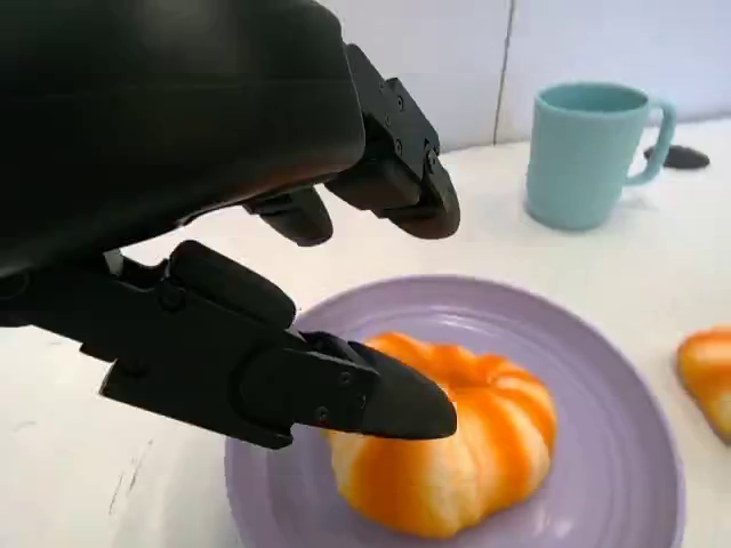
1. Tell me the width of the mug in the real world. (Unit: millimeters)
To grasp the mug, the gripper must open about 101 mm.
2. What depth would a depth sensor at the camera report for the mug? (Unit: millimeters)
In this image, the depth of the mug is roughly 314 mm.
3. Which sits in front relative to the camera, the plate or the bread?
Out of the plate and the bread, closest to the camera is the bread.
